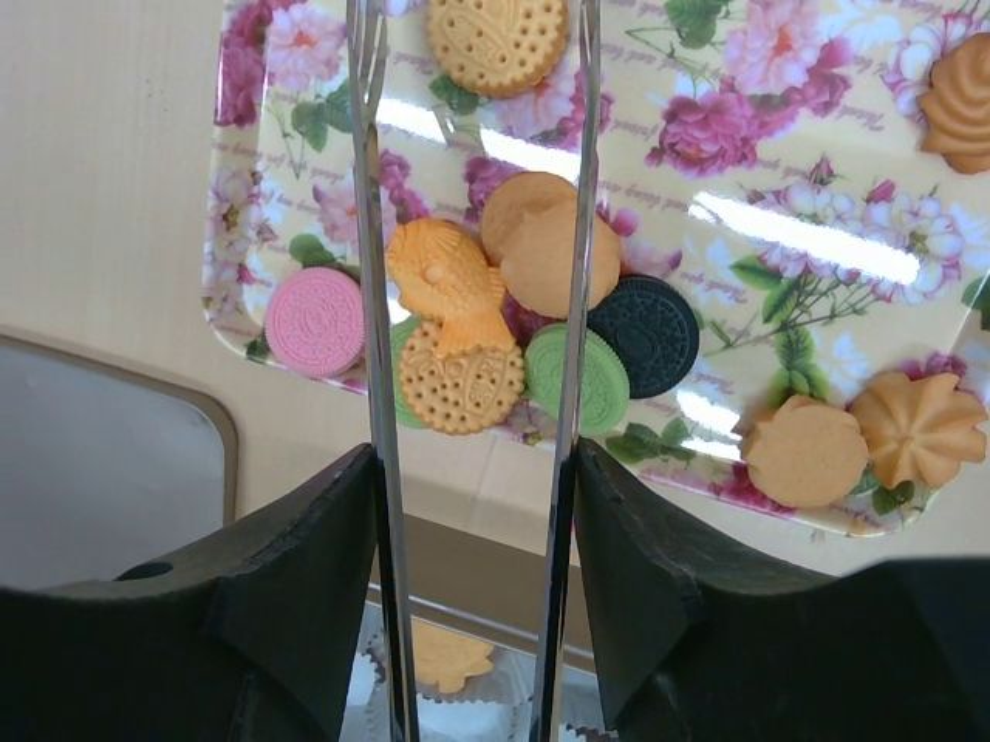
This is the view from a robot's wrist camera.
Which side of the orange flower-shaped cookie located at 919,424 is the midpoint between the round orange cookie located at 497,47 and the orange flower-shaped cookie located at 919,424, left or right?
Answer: left
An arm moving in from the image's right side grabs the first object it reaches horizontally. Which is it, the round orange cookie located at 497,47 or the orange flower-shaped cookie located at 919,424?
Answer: the orange flower-shaped cookie
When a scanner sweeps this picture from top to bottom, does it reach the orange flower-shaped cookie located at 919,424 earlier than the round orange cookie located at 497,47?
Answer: no
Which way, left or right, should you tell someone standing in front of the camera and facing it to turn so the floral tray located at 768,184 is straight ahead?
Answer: left
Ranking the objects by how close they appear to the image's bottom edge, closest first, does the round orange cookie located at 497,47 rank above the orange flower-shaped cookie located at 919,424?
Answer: no
